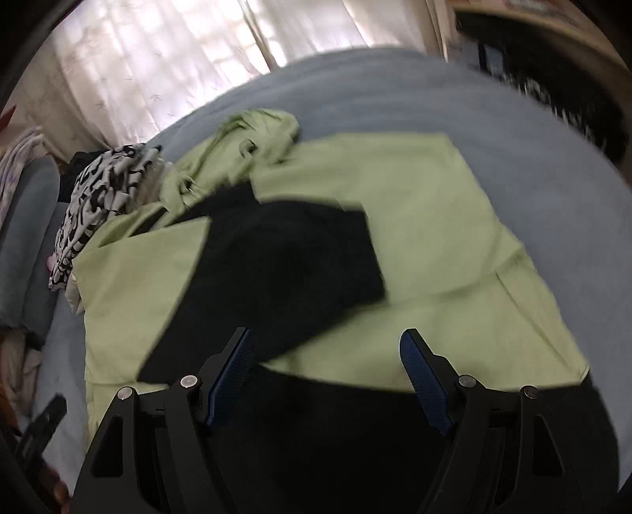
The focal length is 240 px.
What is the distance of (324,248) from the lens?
0.27m

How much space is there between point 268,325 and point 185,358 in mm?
116

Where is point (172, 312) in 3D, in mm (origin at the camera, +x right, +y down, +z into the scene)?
(-204, 59, 291)

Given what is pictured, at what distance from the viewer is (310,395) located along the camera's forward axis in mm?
189

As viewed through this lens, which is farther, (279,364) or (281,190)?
(281,190)

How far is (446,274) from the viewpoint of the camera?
0.707ft

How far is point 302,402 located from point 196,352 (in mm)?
141

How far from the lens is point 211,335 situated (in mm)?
250

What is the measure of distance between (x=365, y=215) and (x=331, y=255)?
73 millimetres

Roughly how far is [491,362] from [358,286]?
14.4 cm

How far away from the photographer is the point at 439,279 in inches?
8.52

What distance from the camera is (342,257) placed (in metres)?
0.26

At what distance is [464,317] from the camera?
0.627 ft

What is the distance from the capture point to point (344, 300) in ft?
0.74

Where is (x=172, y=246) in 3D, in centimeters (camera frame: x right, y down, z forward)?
(-24.8, -3.8, 36.0)

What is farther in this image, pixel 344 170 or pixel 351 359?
pixel 344 170
